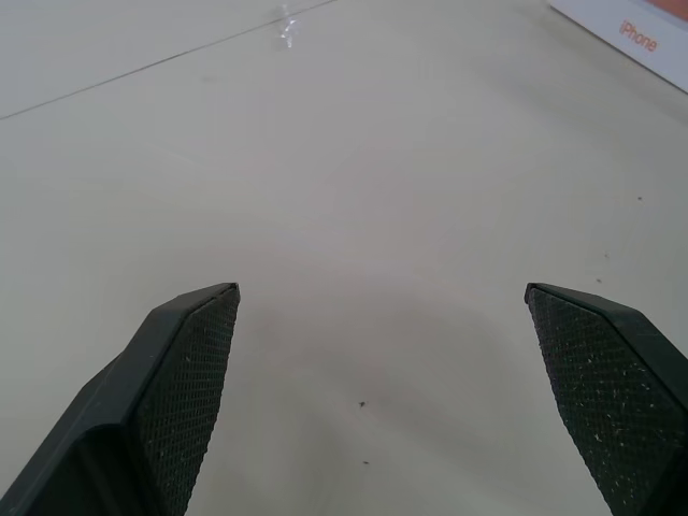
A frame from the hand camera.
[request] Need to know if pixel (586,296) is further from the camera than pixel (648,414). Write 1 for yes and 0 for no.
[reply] 1
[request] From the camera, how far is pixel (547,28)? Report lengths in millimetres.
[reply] 310
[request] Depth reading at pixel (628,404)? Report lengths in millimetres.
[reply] 66
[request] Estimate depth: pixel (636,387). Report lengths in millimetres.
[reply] 64
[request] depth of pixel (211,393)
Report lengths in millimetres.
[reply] 82
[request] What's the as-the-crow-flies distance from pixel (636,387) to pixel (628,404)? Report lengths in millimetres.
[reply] 4
